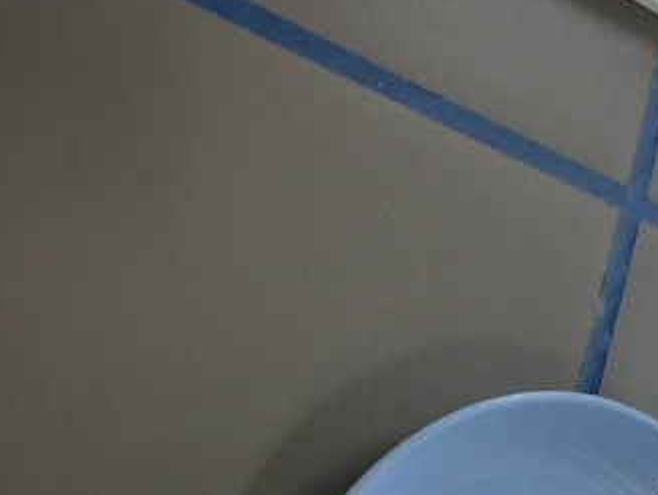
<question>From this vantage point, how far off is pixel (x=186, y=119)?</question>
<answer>12.0 in</answer>
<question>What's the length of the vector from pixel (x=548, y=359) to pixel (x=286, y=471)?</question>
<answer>4.2 in</answer>
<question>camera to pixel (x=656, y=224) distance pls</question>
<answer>14.5 in</answer>
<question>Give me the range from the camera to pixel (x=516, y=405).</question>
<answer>12.2 in</answer>
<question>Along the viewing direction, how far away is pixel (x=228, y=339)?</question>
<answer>12.0 in</answer>
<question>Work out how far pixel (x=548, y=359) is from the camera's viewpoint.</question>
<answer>13.6 in</answer>
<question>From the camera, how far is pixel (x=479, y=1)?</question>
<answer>13.6 in</answer>
